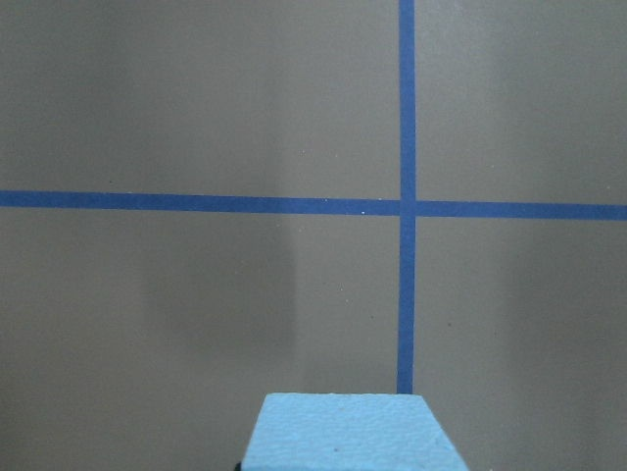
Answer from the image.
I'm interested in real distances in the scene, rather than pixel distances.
- Please estimate how far the point at [217, 154] lies from the point at [152, 251]. Roughly is fine. Answer in a sentence.
- Measured point to point, the point at [217, 154] and the point at [152, 251] are 7 cm apart.
- How far into the scene is the point at [576, 159], counting from the camera? Roughly is fine. Tell me briefly.
- The point at [576, 159] sits 29 cm from the camera.
- depth of the point at [217, 154]
Roughly is fine. Answer in a sentence.
- The camera sees the point at [217, 154] at a depth of 28 cm.
